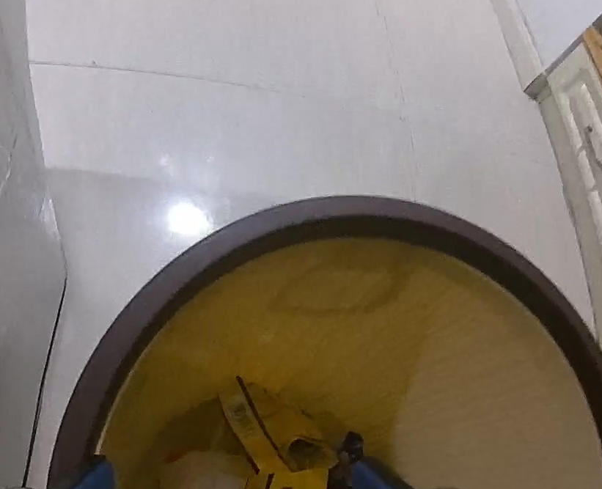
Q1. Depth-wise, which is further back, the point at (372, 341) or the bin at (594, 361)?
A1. Checking the point at (372, 341) against the bin at (594, 361), the farther from the camera turns out to be the point at (372, 341).

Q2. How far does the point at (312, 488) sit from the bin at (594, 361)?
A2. The segment joining the bin at (594, 361) and the point at (312, 488) has a length of 19.7 cm.

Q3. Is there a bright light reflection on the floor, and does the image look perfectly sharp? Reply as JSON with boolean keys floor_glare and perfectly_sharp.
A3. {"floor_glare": true, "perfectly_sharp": false}

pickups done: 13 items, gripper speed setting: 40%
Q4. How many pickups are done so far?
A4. 13 items

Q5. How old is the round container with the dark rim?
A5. Can't tell from a photo.

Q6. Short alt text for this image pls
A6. Looking down into a round bin on a pale tiled floor

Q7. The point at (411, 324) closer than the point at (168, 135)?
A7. Yes

